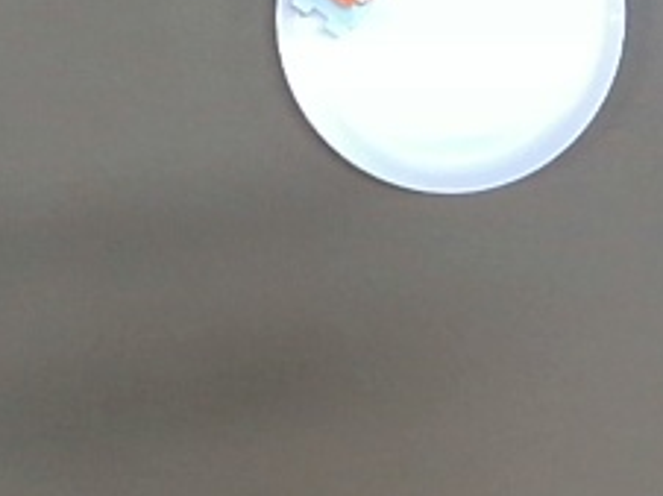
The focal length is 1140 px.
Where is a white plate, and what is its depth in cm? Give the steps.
Position in the image: (479, 63)
Edge pixels: (277, 17), (623, 17)
Size in the image = 623 - 277 = 346 px
Physical size ≈ 18.3 cm
Distance from the camera = focal length * physical size / size in the image = 1140 * 18.3 / 346 = 60.3 cm
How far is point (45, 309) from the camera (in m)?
0.65
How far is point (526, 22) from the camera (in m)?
0.61
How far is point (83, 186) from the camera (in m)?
0.64
